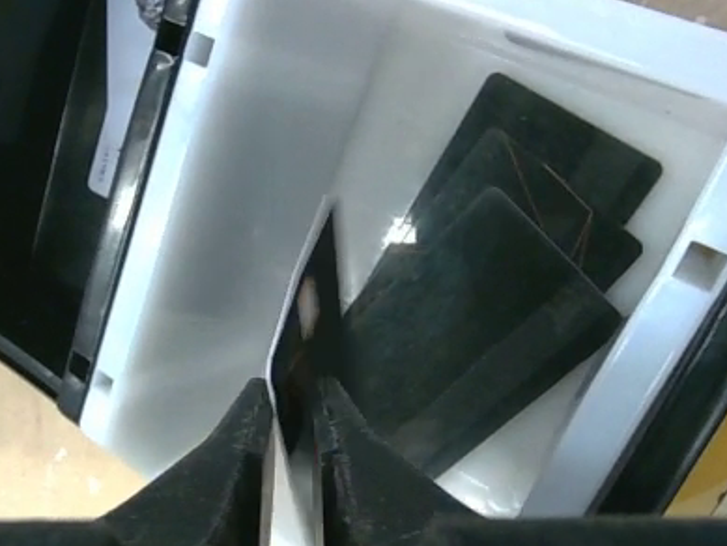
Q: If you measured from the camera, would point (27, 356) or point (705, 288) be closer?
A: point (705, 288)
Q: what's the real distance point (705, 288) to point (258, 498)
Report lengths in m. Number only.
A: 0.082
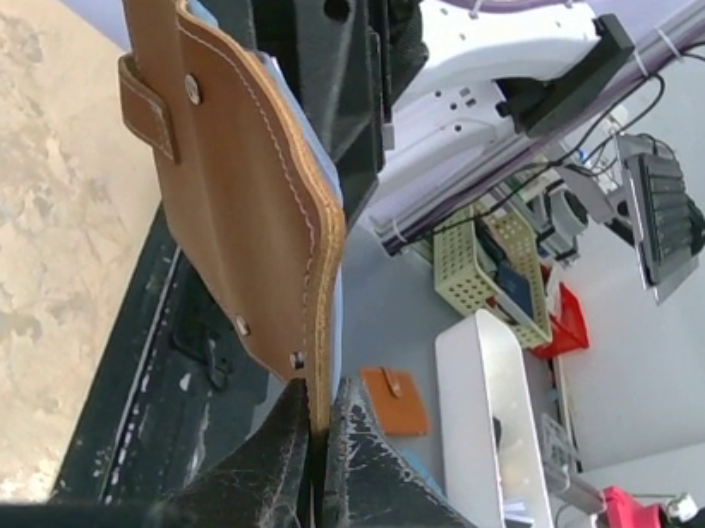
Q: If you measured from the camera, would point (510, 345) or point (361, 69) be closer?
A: point (361, 69)
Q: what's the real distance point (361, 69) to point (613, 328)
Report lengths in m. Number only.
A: 3.238
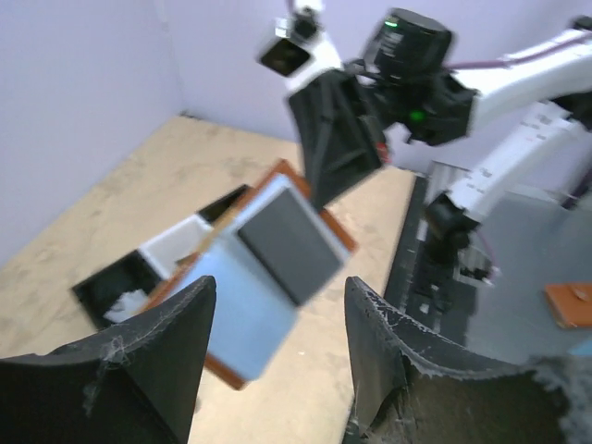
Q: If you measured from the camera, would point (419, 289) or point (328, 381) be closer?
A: point (328, 381)
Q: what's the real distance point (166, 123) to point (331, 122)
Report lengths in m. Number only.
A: 0.839
